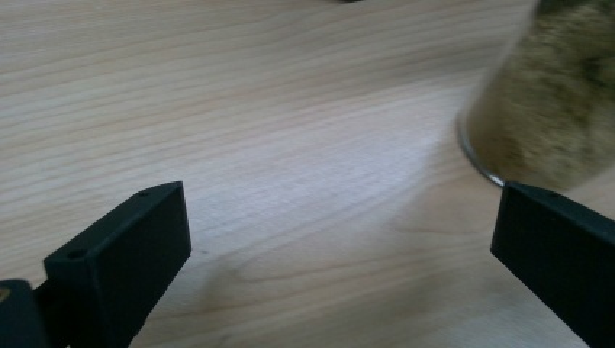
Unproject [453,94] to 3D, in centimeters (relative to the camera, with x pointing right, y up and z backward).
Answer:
(7.7, 4.1, -16.3)

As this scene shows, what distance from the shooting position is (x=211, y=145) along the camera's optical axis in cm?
14.2

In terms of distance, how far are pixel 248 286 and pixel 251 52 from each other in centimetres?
11.6

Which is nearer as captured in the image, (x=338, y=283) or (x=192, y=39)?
(x=338, y=283)

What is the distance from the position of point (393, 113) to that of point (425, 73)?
0.113ft

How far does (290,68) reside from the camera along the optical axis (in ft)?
0.530

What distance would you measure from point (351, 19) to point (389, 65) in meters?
0.038

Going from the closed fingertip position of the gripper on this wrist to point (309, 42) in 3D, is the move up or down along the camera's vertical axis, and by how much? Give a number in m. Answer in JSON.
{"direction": "up", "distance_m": 0.077}

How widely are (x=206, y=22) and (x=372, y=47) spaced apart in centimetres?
9.2

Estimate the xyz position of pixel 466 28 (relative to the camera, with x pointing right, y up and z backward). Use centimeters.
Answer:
(9.5, 8.6, -18.5)

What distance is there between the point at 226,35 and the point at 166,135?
6.6 centimetres

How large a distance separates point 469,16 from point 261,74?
0.133 meters

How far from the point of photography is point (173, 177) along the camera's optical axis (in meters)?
0.135

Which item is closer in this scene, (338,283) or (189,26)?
(338,283)

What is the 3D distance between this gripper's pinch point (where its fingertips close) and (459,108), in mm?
91

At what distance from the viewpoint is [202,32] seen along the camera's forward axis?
0.555ft

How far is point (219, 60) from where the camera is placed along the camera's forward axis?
16.2 cm

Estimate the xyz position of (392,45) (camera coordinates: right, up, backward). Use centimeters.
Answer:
(4.8, 7.1, -17.3)

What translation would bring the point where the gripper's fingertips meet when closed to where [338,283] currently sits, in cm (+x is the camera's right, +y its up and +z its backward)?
(0.2, -3.5, -0.7)

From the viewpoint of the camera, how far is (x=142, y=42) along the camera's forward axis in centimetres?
16.5

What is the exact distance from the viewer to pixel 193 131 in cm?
14.4

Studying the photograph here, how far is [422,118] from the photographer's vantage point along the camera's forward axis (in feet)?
0.508

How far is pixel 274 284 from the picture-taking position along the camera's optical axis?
11.8 cm

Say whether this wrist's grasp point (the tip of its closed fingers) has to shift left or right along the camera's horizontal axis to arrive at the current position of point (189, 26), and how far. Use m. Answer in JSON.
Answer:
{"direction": "left", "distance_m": 0.075}
